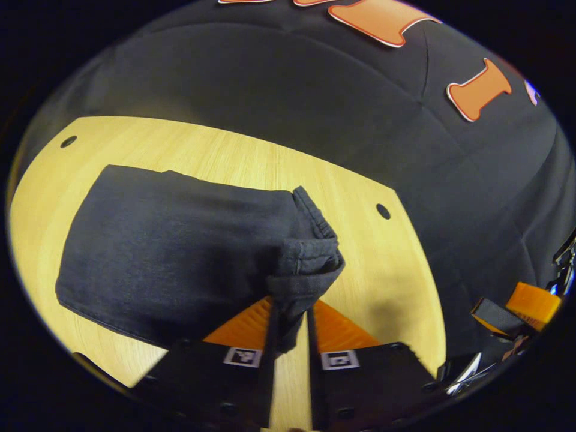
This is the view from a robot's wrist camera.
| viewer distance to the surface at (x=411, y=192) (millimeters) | 544 |
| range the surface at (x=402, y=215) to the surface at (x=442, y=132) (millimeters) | 313 |
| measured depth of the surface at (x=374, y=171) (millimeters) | 526 |
